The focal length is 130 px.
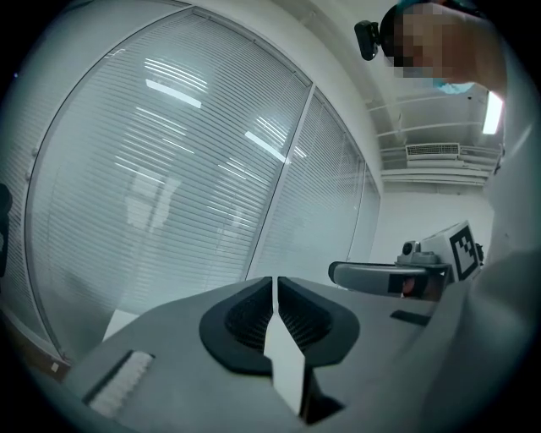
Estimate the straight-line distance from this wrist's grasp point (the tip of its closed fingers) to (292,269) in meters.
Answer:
0.672

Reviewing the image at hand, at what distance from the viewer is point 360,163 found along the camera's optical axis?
1219 millimetres

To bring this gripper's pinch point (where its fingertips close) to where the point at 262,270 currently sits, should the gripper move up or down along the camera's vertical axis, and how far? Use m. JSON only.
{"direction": "down", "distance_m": 0.212}

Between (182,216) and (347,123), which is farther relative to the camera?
(347,123)

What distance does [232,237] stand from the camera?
502mm

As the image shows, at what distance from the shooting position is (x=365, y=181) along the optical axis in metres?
1.322

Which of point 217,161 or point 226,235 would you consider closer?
point 217,161

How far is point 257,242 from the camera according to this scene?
543 millimetres

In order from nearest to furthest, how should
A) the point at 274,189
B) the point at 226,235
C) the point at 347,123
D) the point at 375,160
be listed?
the point at 226,235
the point at 274,189
the point at 347,123
the point at 375,160

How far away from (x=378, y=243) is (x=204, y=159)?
251.7 cm

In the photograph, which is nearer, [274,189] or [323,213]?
[274,189]

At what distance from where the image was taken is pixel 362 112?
127.7cm

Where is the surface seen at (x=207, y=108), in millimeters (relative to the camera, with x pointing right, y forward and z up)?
(-247, 377, 416)

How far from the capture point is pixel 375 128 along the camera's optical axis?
169.8 cm

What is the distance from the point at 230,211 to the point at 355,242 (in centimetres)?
136.6

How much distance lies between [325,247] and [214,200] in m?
0.805

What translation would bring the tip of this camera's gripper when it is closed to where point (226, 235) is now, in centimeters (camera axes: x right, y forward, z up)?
(-18.5, 37.9, -2.5)

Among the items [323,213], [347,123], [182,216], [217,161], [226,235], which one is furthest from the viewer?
[347,123]

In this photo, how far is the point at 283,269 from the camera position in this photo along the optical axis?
0.673m

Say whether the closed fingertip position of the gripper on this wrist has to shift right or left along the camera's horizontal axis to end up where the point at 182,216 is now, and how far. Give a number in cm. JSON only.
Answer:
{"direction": "left", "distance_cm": 31.6}

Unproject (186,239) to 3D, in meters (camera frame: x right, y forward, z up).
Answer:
(-0.304, 0.403, -0.086)

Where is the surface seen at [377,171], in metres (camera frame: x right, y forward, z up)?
(1.709, 1.649, 0.720)

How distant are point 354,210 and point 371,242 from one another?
3.506 feet

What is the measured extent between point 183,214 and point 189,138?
10.72 inches

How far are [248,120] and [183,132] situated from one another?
27.4 centimetres

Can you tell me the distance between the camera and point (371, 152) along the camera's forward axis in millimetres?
1445

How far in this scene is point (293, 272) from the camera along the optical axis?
0.725 m
